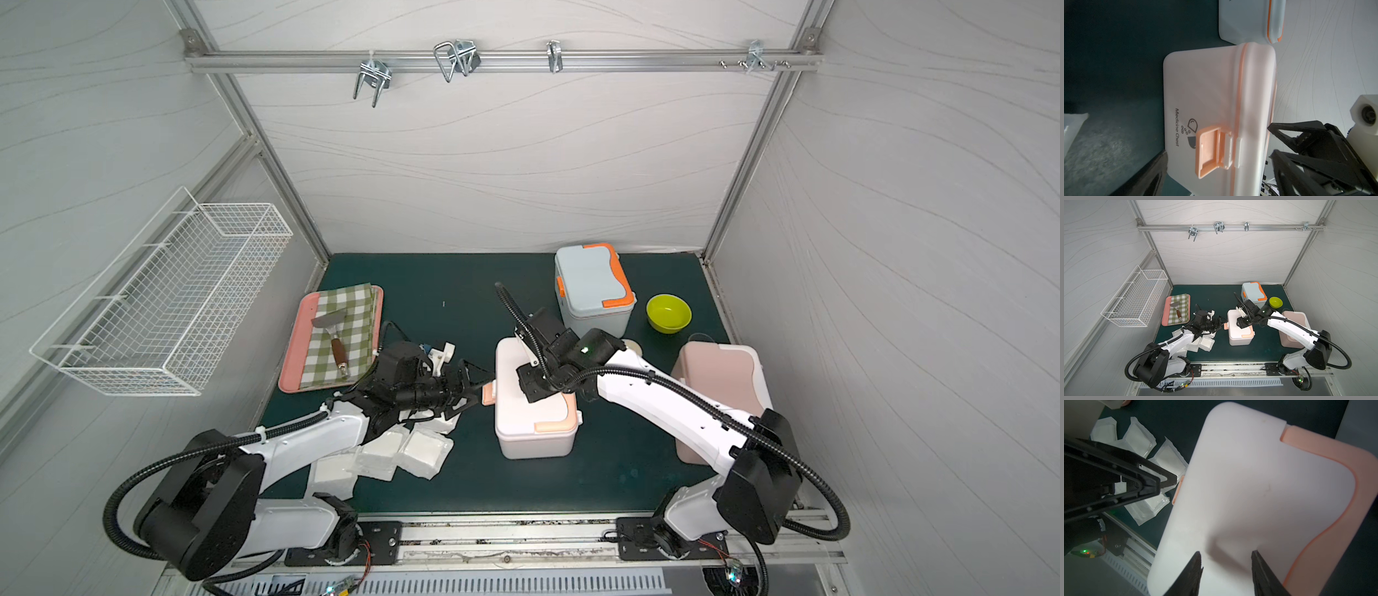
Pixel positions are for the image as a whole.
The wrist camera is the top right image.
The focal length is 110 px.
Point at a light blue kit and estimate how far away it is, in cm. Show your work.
Location: (1247, 22)
Edge pixels: (1218, 22), (1283, 22)
Apparent span = 1283 - 1218 = 65 px
True span ≈ 15.0 cm
Depth = focal length * true span / apparent span = 110 * 15.0 / 65 = 25.4 cm
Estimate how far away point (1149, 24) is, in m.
0.143
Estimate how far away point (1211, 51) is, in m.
0.123
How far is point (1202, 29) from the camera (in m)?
0.235
